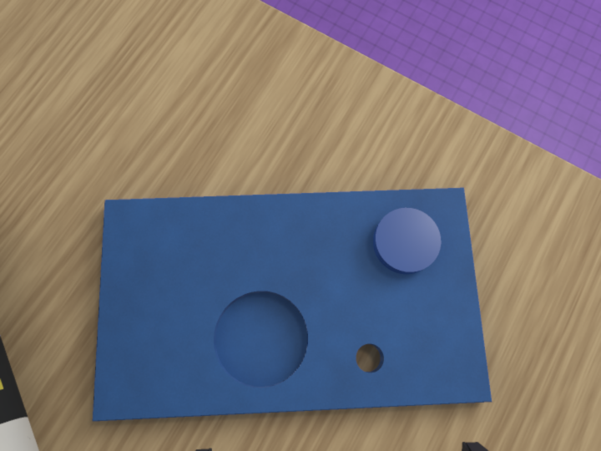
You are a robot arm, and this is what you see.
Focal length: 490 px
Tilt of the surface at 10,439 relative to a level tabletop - 76 deg
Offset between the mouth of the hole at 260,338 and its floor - 0.7 cm
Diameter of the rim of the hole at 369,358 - 1.5 cm
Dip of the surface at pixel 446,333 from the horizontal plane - 0 deg
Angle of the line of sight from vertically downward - 14 deg
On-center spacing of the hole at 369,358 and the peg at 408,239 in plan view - 6.5 cm
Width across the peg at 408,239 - 3.5 cm
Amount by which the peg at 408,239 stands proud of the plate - 0.9 cm
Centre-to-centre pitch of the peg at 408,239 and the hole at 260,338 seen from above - 9.3 cm
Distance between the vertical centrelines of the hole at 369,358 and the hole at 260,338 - 5.8 cm
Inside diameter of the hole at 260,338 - 4.9 cm
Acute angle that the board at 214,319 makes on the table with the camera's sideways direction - 2 deg
